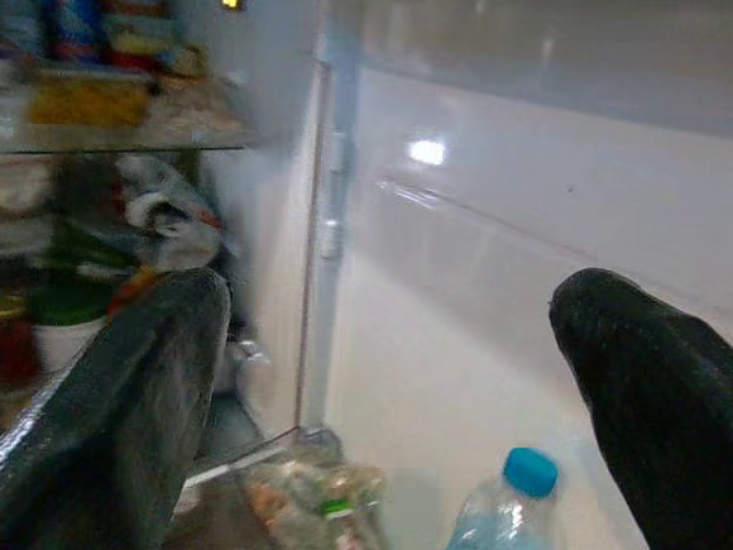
<question>Check whether the distance from the camera to the spot at [303, 151] is below 20 cm.</question>
<answer>no</answer>
<question>Distance from the spot at [570, 143] to the spot at [32, 344]? Reply in plain English.</question>
<answer>The real-world distance between the spot at [32, 344] and the spot at [570, 143] is approximately 58.5 cm.</answer>
<question>Could you estimate how far the spot at [32, 344] is from the camera? Reply in plain English.</question>
<answer>The z-distance from the camera to the spot at [32, 344] is 56.4 cm.</answer>
<question>How far away from the viewer does the spot at [570, 143] sit? Reply in plain English.</question>
<answer>By my estimate, the spot at [570, 143] is 27.2 cm from the camera.</answer>
<question>Is the spot at [544, 67] in excess of 40 cm from the lens?</question>
<answer>no</answer>
<question>How far from the spot at [654, 390] is the spot at [550, 127]? Reply in plain English.</question>
<answer>The Euclidean distance from the spot at [550, 127] to the spot at [654, 390] measures 23.8 cm.</answer>
<question>Estimate the real-world distance between the spot at [611, 457] and the spot at [544, 67]. Reply in plain English.</question>
<answer>The estimated distance from the spot at [544, 67] to the spot at [611, 457] is 24.7 cm.</answer>
<question>Estimate the camera's range to the spot at [611, 457]. Reply in plain English.</question>
<answer>In camera coordinates, the spot at [611, 457] has a depth of 8.5 cm.</answer>
